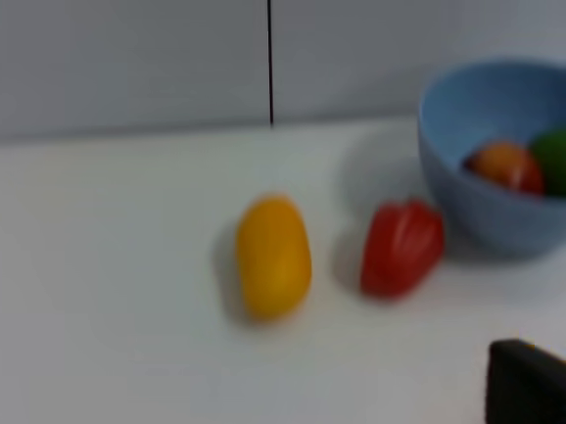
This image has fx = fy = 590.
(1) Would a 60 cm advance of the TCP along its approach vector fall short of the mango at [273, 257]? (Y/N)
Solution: N
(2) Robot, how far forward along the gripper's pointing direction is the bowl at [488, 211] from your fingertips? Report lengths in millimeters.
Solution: 291 mm
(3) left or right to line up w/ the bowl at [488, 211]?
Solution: right
